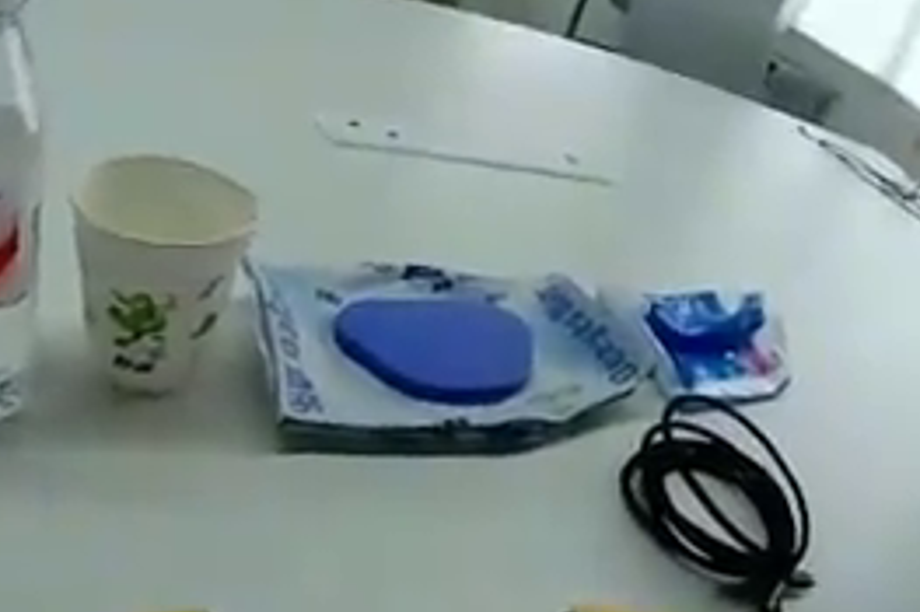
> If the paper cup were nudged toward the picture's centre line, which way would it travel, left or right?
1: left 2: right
2: right
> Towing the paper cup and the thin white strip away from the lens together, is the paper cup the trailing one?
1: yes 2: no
1: yes
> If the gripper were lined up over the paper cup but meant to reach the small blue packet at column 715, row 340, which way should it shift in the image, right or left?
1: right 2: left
1: right
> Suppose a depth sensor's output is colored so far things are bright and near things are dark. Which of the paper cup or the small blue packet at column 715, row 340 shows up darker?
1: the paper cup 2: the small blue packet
1: the paper cup
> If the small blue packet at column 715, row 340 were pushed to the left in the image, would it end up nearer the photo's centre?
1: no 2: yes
2: yes
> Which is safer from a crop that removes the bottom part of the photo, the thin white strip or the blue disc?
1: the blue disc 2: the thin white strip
2: the thin white strip
